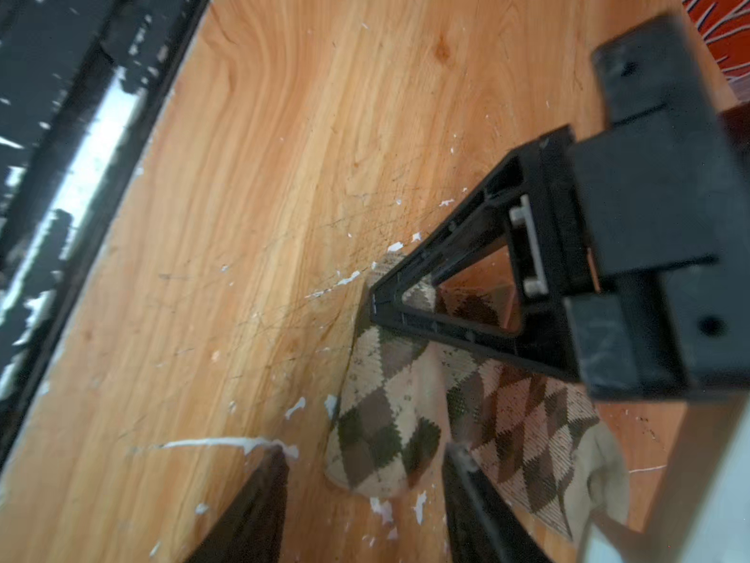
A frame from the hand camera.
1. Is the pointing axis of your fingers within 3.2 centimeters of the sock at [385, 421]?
Yep
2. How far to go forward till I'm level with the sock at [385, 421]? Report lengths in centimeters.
2.6 centimeters
